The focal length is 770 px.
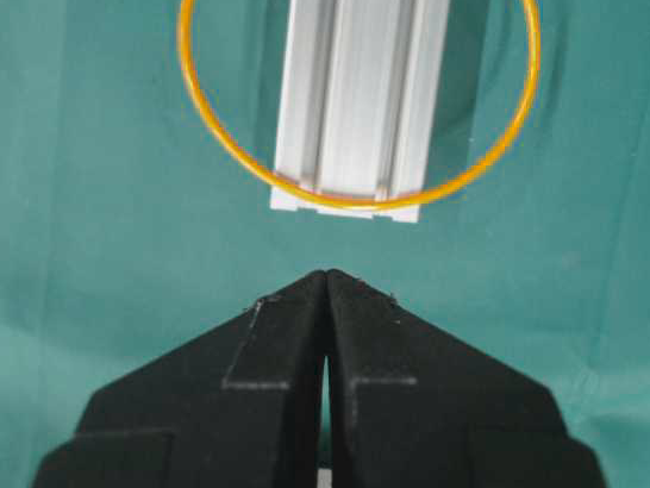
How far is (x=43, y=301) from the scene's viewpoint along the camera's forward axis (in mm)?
350

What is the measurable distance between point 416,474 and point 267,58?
0.912 feet

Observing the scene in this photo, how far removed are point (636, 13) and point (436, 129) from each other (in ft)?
0.321

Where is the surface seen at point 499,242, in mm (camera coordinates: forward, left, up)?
(356, -80, 1)

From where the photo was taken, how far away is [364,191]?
12.45 inches

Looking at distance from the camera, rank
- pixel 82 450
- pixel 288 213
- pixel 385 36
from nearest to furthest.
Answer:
1. pixel 82 450
2. pixel 385 36
3. pixel 288 213

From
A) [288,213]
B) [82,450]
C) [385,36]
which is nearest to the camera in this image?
[82,450]

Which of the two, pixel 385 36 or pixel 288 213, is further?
pixel 288 213

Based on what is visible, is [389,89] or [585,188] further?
[585,188]

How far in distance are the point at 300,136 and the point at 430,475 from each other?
0.250m

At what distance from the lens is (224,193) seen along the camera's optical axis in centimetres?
34.2

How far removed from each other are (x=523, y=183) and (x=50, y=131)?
208 mm

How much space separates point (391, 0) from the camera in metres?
0.295

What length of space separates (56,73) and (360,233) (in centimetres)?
14.6

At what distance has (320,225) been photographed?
0.349 m

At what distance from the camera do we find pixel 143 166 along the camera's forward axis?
1.103ft

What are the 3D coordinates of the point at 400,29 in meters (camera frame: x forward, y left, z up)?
(0.298, -0.029, 0.083)

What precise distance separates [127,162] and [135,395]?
26.7cm

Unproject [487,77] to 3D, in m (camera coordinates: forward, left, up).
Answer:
(0.334, -0.070, 0.072)

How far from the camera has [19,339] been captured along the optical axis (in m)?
0.354

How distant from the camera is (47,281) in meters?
0.347

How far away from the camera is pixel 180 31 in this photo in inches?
11.73

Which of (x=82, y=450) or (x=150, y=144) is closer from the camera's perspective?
(x=82, y=450)
